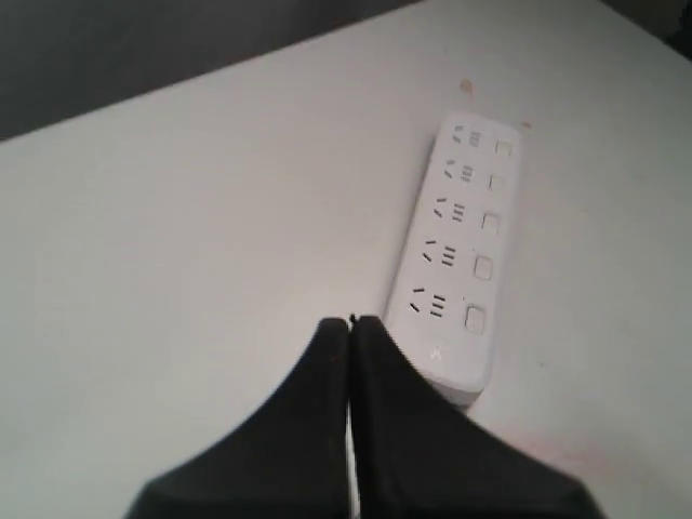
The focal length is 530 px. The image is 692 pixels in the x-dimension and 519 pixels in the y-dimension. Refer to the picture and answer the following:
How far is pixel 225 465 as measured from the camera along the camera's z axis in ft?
0.20

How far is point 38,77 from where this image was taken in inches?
25.13

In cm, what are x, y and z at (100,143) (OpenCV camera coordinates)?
(-18.4, -7.0, 40.5)

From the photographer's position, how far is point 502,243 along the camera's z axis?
0.38 m

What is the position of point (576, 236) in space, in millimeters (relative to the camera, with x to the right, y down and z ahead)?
(186, 1, 428)

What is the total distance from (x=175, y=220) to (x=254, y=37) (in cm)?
50.7

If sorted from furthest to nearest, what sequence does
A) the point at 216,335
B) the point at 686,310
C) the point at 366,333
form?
the point at 686,310 → the point at 216,335 → the point at 366,333

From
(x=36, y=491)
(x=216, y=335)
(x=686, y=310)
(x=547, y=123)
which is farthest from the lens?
(x=547, y=123)

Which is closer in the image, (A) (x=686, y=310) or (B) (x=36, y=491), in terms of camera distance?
(B) (x=36, y=491)

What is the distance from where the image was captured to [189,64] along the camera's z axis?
0.75m

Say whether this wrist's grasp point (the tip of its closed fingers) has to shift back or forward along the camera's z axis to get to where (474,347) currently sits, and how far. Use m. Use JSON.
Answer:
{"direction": "forward", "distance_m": 0.204}

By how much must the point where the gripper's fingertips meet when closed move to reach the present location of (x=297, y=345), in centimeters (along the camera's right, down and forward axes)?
(-3.1, 3.8, 21.8)

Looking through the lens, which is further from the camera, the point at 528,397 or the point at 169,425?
the point at 528,397

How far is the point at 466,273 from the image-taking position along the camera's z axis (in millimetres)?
355

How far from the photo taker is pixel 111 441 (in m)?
0.29

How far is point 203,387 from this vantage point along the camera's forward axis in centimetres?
31.3

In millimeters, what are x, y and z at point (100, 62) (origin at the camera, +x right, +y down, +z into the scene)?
(-305, -217, 672)

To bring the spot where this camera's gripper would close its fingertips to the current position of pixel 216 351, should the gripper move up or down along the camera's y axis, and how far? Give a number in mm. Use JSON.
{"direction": "down", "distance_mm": 39}

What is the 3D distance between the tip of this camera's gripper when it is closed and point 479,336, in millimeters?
226

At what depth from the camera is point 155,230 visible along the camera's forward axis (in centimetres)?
36.9

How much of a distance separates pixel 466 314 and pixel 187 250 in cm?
19.0

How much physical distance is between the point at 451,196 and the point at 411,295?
9.6cm

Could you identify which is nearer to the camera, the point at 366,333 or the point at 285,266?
the point at 366,333

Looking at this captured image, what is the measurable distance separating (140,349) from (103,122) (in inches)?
7.67

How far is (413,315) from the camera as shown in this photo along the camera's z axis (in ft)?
1.08

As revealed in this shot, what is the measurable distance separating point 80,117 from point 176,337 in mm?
205

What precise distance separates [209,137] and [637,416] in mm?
363
